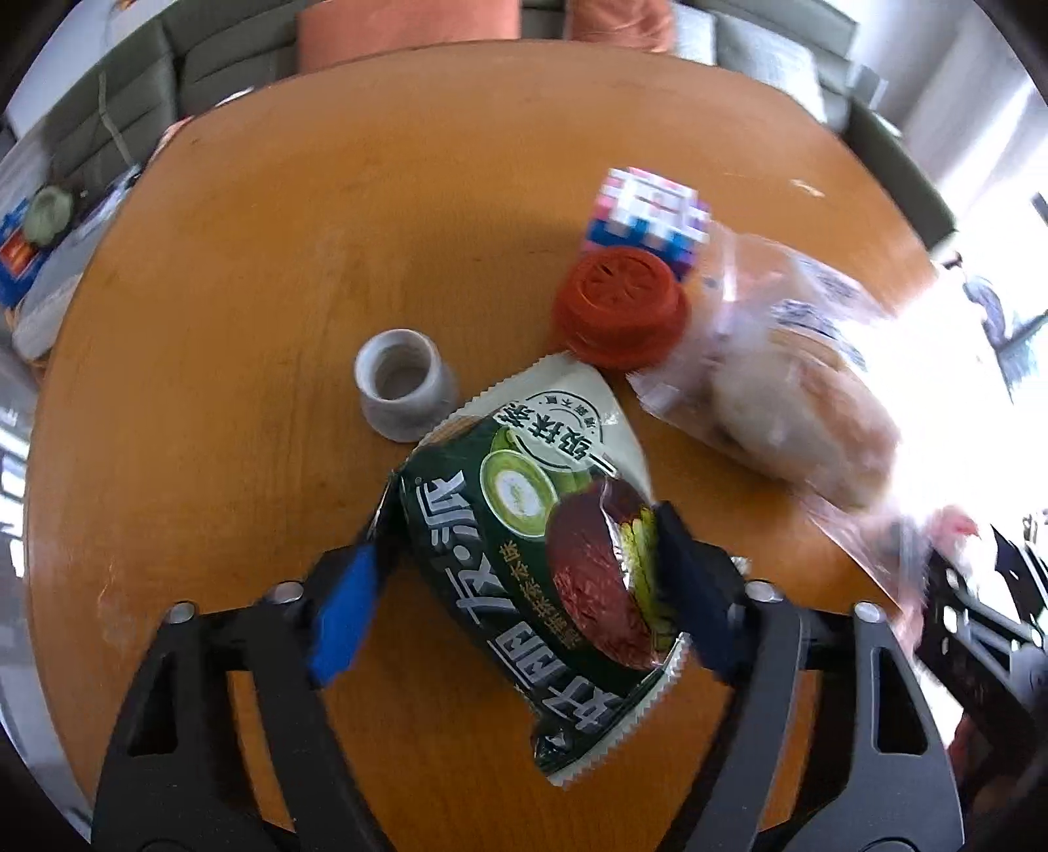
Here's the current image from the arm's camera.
Measured from the camera, what are the coordinates of the red round lid along x right, y down, z forward? Please use cm.
Answer: (2.6, -3.0, 10.5)
Determine the vector, in cm, from the camera's origin to the green snack wrapper, with components along x right, y down, z forward.
Answer: (0.0, 1.6, 8.4)
